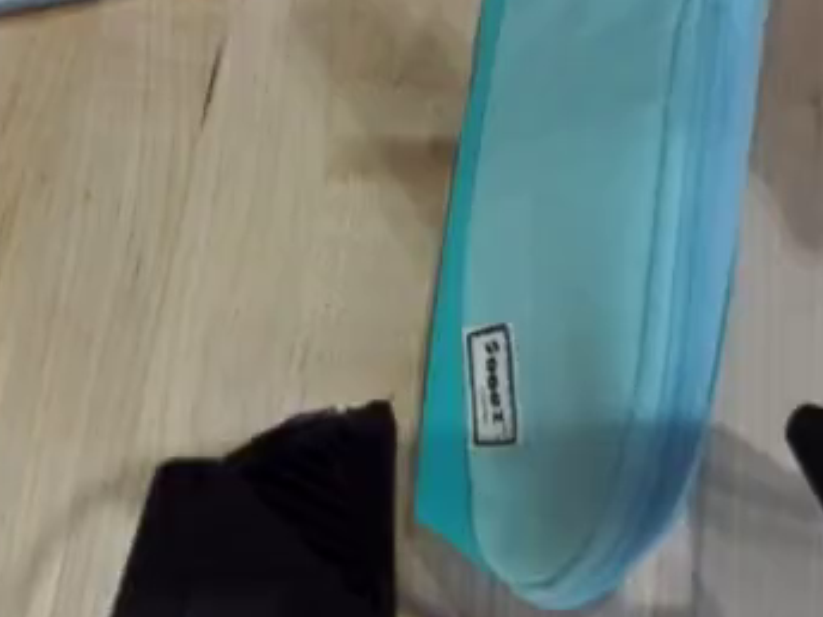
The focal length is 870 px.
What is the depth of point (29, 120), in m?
0.30
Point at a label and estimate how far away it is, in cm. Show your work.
Location: (491, 350)
Edges: (489, 327), (495, 446)
Size in pixels = sqrt((495 - 489)^2 + (446 - 327)^2) = 119 px
Actual size ≈ 3.1 cm
Distance = focal length * actual size / size in pixels = 870 * 3.1 / 119 = 22.7 cm
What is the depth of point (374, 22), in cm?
31.1
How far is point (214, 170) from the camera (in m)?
0.30
